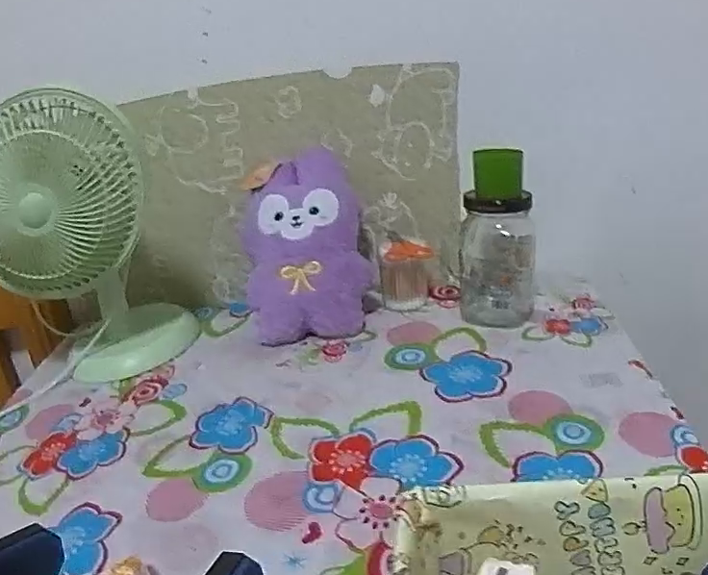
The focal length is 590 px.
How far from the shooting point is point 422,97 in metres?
0.687

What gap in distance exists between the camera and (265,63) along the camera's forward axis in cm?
68.3

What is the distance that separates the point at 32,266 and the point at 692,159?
0.784m

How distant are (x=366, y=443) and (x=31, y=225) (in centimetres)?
38.1

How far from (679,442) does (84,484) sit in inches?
19.64

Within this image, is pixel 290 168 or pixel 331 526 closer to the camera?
pixel 331 526

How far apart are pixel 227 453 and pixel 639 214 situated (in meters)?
0.582

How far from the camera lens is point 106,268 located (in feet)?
1.896

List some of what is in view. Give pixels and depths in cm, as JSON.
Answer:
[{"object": "pale yellow cartoon-print box", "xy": [619, 539], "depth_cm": 24.6}, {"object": "purple plush toy", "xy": [301, 252], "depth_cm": 63.5}]

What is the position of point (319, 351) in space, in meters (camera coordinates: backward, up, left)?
(-0.621, -0.066, 0.036)

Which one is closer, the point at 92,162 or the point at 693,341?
the point at 92,162

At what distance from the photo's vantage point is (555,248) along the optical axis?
2.420 feet

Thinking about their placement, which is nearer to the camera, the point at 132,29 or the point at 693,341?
the point at 132,29

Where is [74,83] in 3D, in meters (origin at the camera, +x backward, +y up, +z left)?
(-0.692, 0.279, 0.376)

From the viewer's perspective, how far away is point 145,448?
1.616 ft

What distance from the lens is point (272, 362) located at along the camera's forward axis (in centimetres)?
61.3

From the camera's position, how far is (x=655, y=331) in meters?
0.767

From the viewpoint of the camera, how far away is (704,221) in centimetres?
70.4
